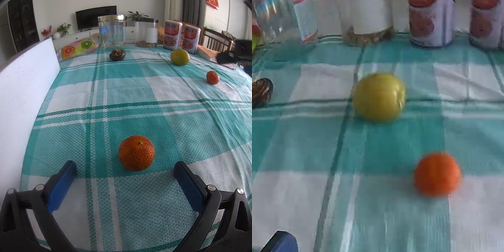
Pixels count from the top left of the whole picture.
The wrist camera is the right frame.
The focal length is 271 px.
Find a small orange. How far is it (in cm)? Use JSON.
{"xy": [437, 174], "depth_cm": 19.7}
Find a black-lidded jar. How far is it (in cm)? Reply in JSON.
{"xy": [364, 2], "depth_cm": 31.8}
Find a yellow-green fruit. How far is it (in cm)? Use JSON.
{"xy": [380, 97], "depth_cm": 23.7}
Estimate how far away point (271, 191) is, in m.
0.216
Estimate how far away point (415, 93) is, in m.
0.293
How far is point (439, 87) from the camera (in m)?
0.300
